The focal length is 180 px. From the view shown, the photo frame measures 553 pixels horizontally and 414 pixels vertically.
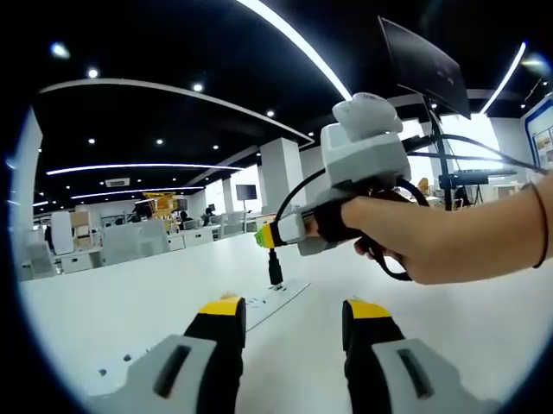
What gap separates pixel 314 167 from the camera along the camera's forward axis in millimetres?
5376

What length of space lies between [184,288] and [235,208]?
18.789 feet

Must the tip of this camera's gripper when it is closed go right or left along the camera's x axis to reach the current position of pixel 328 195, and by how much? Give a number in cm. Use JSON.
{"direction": "right", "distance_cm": 3.3}

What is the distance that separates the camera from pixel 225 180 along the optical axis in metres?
5.694

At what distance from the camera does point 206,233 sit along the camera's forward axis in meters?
2.093

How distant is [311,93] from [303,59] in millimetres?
925

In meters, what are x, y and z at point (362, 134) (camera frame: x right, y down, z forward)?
(0.057, -0.061, 0.126)

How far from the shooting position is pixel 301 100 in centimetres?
301.3

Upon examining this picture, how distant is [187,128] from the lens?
3101mm

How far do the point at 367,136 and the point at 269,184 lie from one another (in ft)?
14.226

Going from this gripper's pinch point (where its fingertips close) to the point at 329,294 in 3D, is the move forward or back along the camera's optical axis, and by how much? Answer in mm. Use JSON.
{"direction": "forward", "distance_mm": 68}

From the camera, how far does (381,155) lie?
0.115 meters

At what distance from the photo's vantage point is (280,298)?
19.9 centimetres

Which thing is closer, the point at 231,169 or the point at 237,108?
the point at 237,108

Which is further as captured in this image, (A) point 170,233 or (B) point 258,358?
(A) point 170,233

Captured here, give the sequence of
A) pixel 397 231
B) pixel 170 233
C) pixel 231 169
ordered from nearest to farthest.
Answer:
pixel 397 231
pixel 170 233
pixel 231 169

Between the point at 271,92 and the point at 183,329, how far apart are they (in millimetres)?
3339

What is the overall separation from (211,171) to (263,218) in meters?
3.494

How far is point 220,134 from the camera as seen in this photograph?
147.91 inches

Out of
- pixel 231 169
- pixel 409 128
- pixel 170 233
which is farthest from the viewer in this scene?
pixel 231 169

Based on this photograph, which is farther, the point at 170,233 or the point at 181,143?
the point at 181,143

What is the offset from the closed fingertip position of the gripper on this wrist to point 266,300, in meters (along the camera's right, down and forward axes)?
(-0.025, 0.055, 0.073)

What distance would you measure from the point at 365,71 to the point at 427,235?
10.870 ft

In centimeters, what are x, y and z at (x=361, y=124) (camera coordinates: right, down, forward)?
(5.6, -6.8, 12.2)

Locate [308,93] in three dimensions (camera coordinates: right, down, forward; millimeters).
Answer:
(344, -2160, 2801)

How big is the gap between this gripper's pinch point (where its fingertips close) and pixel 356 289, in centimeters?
11.2

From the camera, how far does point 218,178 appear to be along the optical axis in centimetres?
575.4
